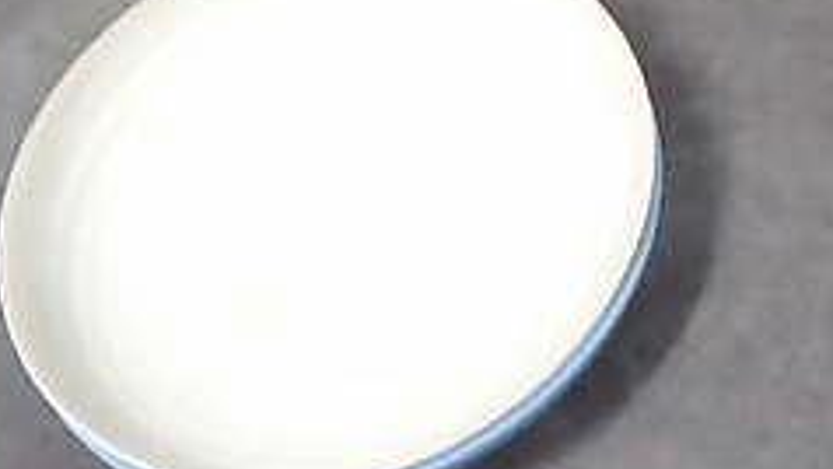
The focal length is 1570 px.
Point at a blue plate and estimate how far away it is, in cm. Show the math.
Location: (568, 358)
Edge pixels: (21, 370), (638, 62)
Size in the image = sqrt((638 - 21)**2 + (370 - 62)**2) = 690 px
Real size ~ 20.3 cm
Distance = focal length * real size / size in the image = 1570 * 20.3 / 690 = 46.2 cm
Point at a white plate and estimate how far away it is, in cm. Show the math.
Location: (323, 204)
Edge pixels: (27, 366), (637, 61)
Size in the image = sqrt((637 - 27)**2 + (366 - 61)**2) = 682 px
Real size ~ 20.2 cm
Distance = focal length * real size / size in the image = 1570 * 20.2 / 682 = 46.5 cm
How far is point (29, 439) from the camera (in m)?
0.50
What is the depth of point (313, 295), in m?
0.48
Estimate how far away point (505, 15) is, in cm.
49.2
